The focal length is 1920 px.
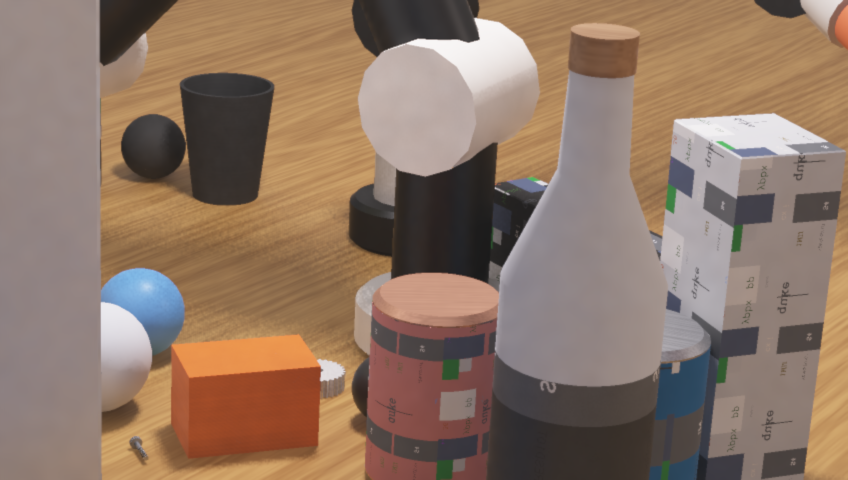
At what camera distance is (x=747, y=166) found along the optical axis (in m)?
0.991

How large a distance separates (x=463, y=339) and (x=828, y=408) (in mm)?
300

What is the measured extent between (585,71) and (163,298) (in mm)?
457

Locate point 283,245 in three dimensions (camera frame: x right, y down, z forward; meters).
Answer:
(-0.105, 0.004, 1.439)

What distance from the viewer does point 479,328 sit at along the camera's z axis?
40.52 inches

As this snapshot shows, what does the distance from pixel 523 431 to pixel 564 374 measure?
0.037 metres

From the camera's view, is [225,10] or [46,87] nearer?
[46,87]

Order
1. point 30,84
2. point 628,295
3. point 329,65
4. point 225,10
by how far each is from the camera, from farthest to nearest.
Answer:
point 225,10 → point 329,65 → point 30,84 → point 628,295

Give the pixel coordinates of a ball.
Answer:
(153, 146)

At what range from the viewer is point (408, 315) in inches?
40.44

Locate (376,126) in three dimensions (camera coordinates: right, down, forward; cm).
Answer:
(-3.0, -7.1, 119.7)

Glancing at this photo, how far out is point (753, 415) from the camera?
41.19 inches

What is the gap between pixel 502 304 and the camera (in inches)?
34.05

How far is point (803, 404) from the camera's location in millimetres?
1056

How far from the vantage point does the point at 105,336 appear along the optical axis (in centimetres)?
111.5

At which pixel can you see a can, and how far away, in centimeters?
[430,378], 103.2 centimeters

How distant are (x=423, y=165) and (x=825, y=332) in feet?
1.086

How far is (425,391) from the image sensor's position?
103.5 centimetres

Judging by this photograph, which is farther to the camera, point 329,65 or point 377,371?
point 329,65
